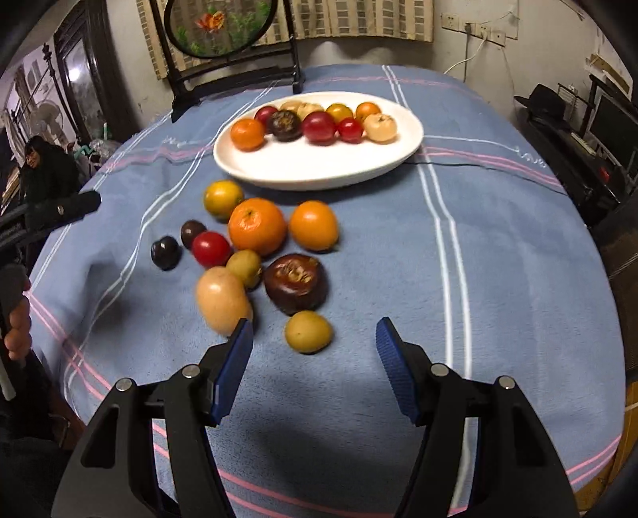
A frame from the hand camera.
- Looking at this photo, what's the depth of pixel <517, 193>?
- Looks like 19.7 centimeters.
- what is distance of pixel <403, 286> to the camera
- Roughly 16.2 centimeters from the viewpoint.
- For this photo, is pixel <296, 243> or pixel <382, 54> closer to the camera?
- Pixel <296, 243>, it seems.
- Would you say pixel <344, 369> or pixel <120, 274> is farther from the camera?
- The more distant is pixel <120, 274>.
